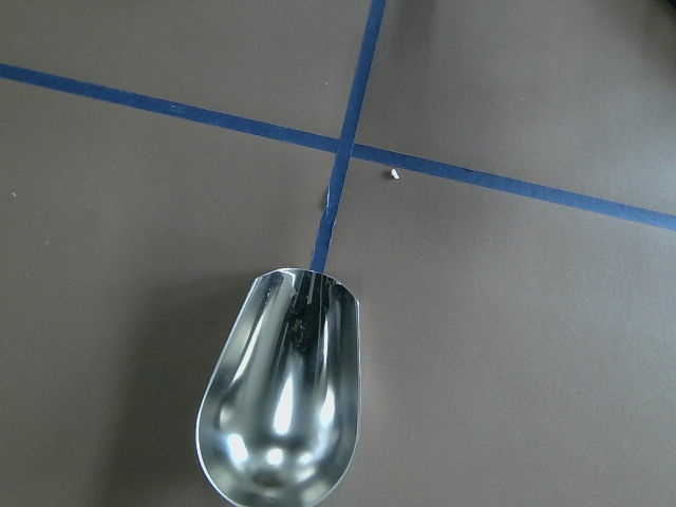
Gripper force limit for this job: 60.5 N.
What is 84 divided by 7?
84 divided by 7 is 12.
Let me know whether the metal scoop at [283, 401] is farther from the camera than 18 centimeters. Answer yes or no.
Yes.
What is the depth value of pixel [164, 138]? Answer in cm.
33.8 centimeters.
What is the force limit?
60.5 N
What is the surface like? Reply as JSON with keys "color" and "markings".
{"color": "grey-brown", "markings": "crossing blue lines"}
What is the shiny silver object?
It looks like a metal scoop.
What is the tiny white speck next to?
It is next to the spot where the blue lines cross.
need distance the metal scoop at [283, 401] to pixel [467, 115]
Answer in cm.
23.1 centimeters.
